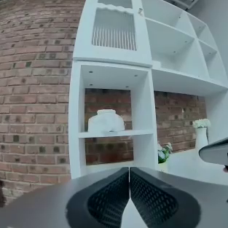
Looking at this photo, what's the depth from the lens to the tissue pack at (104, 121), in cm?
It's roughly 32.8 cm from the lens.

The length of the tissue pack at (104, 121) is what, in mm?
Roughly 115 mm at its longest.

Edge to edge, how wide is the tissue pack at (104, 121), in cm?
About 6.8 cm, judging by the image.

